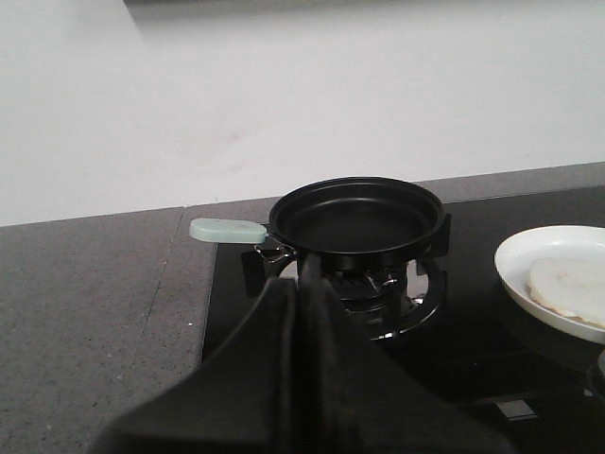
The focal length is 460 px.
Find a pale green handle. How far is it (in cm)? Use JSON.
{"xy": [213, 231], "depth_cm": 28.5}
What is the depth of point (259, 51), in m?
0.634
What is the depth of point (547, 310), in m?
0.381
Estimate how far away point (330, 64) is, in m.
0.650
